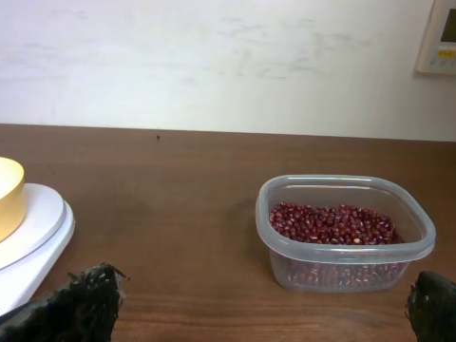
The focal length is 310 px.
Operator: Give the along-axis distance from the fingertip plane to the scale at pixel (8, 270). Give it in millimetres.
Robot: 133
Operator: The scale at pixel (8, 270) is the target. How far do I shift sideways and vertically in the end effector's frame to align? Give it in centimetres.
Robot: 22.8 left, then 11.9 down
